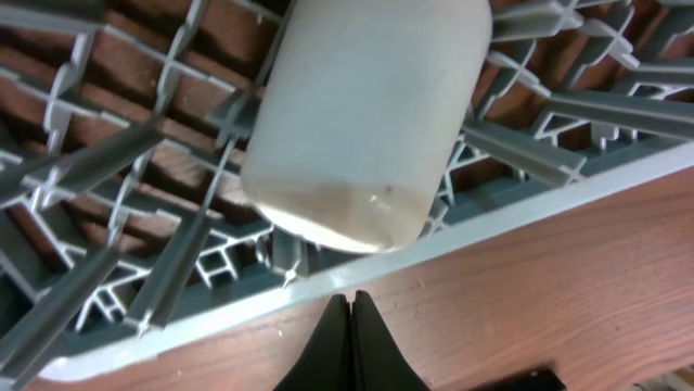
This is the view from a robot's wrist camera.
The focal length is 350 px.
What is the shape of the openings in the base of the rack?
Many of the openings are roughly square or rectangular, forming a grid.
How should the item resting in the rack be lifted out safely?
Grip its sides gently and lift upwards.
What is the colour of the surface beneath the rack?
The surface beneath the rack is brown.
How far from the spot at pixel column 204, row 274 is the white cup @ column 363, row 121? Use a full sentence.
In the real scene, the white cup @ column 363, row 121 and the spot at pixel column 204, row 274 are separated by 5.7 inches, point to point.
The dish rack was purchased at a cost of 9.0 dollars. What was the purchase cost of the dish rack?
9.0 dollars
